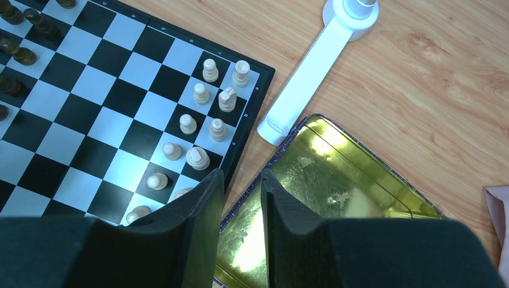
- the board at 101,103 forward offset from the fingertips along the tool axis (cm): 10.7
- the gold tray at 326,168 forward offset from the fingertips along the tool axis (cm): 7.8
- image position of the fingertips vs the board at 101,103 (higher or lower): lower
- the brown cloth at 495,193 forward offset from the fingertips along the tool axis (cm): 6.7
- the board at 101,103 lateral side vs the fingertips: left
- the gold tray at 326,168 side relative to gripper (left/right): right
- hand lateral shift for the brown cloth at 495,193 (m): 0.288 right
